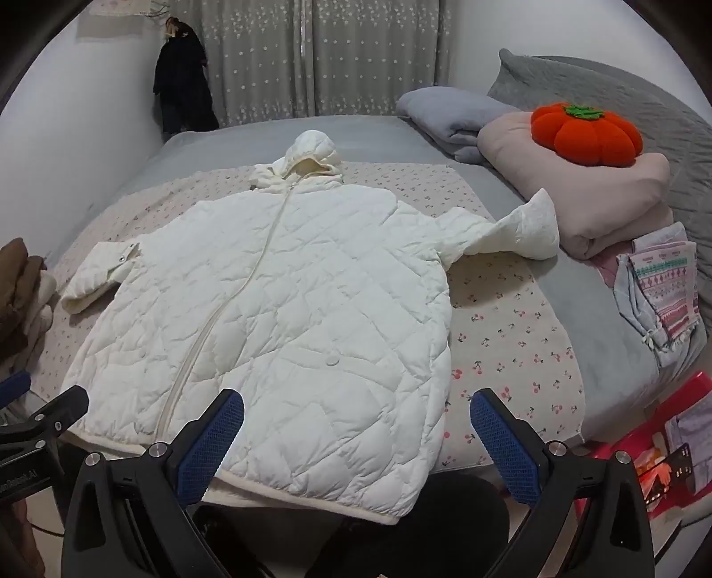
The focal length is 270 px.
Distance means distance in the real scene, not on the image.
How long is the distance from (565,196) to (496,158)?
1.059ft

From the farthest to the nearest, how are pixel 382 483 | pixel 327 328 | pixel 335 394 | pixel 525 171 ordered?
1. pixel 525 171
2. pixel 327 328
3. pixel 335 394
4. pixel 382 483

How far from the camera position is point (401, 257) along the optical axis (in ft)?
1.181

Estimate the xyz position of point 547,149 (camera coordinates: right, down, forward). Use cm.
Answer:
(51.5, -44.9, 51.1)

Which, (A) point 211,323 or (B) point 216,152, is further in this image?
(B) point 216,152

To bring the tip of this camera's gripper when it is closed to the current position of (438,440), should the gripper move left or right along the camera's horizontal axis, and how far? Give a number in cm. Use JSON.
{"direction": "right", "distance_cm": 7.0}

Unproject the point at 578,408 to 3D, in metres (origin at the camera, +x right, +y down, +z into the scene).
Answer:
(0.270, 0.116, 0.240)

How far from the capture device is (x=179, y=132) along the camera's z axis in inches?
61.71

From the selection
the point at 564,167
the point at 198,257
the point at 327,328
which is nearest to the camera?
the point at 327,328

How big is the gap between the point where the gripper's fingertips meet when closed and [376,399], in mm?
103

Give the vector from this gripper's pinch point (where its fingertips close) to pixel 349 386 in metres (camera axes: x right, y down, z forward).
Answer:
(-0.009, 0.027, 0.104)

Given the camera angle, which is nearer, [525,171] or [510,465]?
[510,465]

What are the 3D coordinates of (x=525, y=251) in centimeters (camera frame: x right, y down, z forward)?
(28.4, -10.6, 39.4)

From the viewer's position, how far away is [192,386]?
218mm

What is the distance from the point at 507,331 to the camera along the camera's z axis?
12.43 inches

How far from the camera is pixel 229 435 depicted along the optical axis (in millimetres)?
92

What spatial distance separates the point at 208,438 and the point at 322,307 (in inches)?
8.87

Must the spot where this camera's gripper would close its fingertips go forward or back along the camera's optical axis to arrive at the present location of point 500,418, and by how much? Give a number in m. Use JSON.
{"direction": "back", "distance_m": 0.046}

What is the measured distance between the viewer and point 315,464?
0.607 feet

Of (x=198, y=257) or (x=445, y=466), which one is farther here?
(x=198, y=257)

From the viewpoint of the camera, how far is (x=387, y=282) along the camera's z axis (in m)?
0.328

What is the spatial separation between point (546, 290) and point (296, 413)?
413 millimetres

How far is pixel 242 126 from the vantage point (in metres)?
1.167

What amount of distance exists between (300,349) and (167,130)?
2.539m

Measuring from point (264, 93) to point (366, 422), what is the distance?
2.561m

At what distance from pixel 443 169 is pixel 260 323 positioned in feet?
2.226

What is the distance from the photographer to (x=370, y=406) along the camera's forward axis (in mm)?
220
